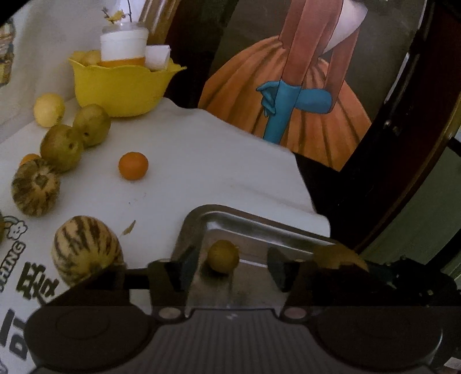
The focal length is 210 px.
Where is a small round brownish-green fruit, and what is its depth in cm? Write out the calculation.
Location: (223, 259)
Opposite edges: (210, 246), (236, 267)
Span in the image = sqrt((236 - 210)^2 + (267 - 246)^2) = 33 px
Physical span: about 2.7 cm
Distance from the camera = focal length * physical span / span in the image = 210 * 2.7 / 33 = 17.2 cm
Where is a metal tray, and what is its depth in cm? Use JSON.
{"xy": [248, 288], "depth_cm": 17.1}
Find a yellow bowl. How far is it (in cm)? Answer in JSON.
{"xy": [128, 90], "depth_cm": 25.9}
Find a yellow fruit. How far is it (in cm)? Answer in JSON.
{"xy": [92, 121], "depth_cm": 20.3}
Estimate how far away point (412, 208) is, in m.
0.519
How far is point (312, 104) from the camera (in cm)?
62.3
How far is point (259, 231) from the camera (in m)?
0.220
